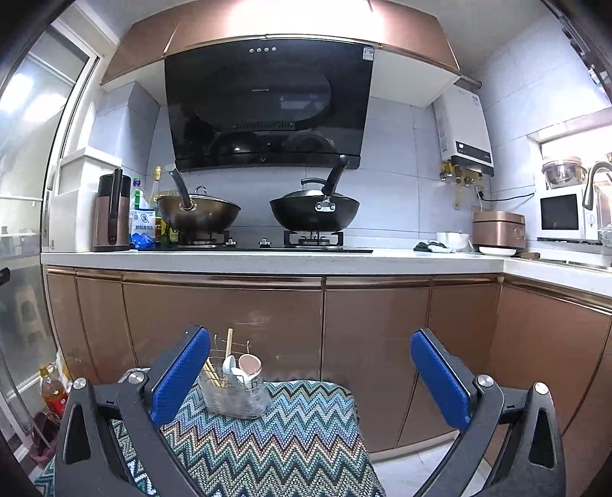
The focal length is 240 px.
Point column 435, row 311 sits 58.7 cm from the camera.
Point column 405, row 103 appears at a camera distance of 107.5 cm.
Measured from the camera, point column 277, row 190 is 108.3 cm away.
In camera coordinates, point column 363, row 360 has a depth of 58.5 cm.
The z-distance from the camera to point column 235, row 86 is 68.9 cm.
Relative to the camera, point column 464, row 397 sits at a depth of 6.5 cm.
Judging by eye, point column 449, row 214 is 115.9 cm from the camera.
